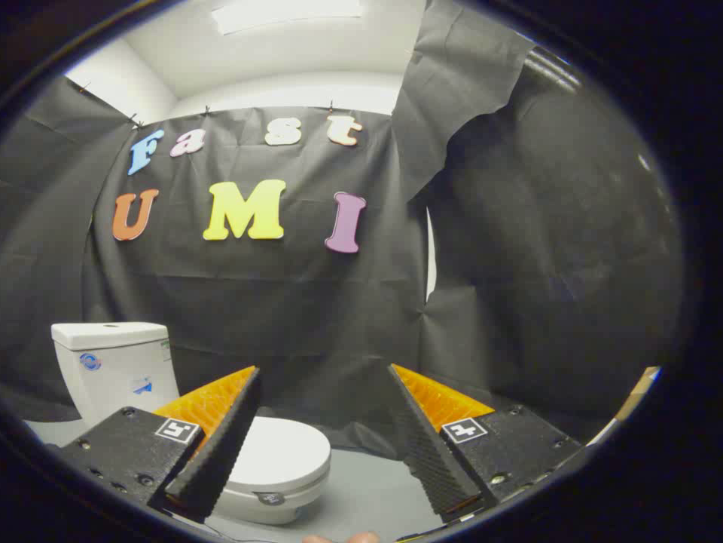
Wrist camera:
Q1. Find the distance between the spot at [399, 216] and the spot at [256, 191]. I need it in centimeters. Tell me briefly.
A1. I'd say 68.0 centimetres.

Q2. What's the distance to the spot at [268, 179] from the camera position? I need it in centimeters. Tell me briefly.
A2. It's about 103.9 centimetres away.

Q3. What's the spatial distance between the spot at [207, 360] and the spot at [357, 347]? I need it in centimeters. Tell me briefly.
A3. Looks like 74.4 centimetres.

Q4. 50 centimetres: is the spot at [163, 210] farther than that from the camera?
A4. yes

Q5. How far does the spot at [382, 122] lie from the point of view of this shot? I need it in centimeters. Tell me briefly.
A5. Approximately 119.2 centimetres.

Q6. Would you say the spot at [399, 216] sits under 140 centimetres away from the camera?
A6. yes

